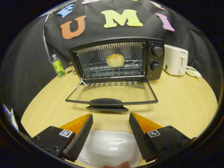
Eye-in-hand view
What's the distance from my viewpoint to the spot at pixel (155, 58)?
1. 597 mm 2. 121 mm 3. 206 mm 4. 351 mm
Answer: 3
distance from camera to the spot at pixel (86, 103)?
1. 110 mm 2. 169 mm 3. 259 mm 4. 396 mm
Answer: 2
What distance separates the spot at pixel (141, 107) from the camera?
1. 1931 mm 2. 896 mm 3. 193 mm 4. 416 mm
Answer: 3
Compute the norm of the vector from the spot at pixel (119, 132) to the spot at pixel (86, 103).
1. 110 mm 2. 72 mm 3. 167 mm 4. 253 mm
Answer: 1
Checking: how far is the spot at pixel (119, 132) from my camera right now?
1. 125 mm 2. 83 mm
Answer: 1
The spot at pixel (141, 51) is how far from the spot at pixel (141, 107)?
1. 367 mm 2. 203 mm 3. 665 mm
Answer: 2
